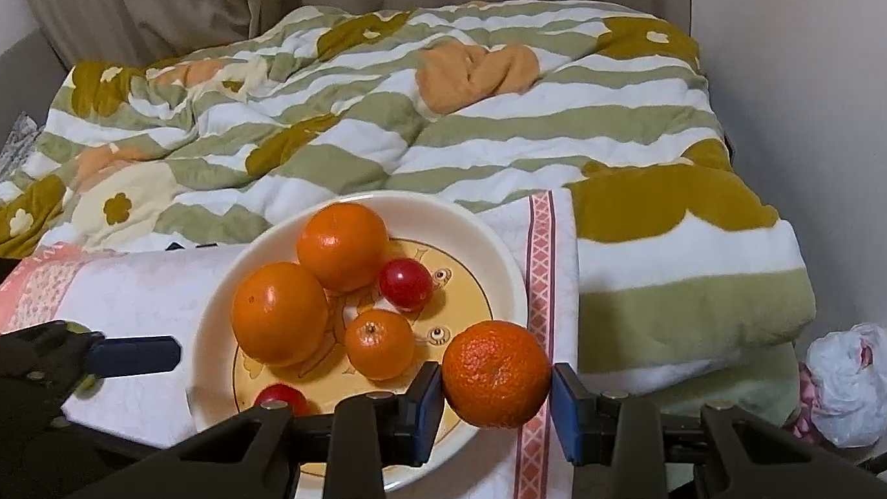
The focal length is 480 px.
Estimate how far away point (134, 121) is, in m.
0.85
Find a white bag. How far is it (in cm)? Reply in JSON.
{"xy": [858, 364], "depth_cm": 46.3}
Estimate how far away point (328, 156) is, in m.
0.64
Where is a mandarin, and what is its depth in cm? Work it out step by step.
Pixel: (495, 364)
Edge pixels: (442, 374), (550, 374)
Size in the image = 550 - 442 = 108 px
Actual size ≈ 3.0 cm
Depth = focal length × actual size / size in the image = 480 × 3.0 / 108 = 13.3 cm
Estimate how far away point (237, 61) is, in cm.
100.4
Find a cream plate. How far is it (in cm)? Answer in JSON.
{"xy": [477, 277], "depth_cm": 28.4}
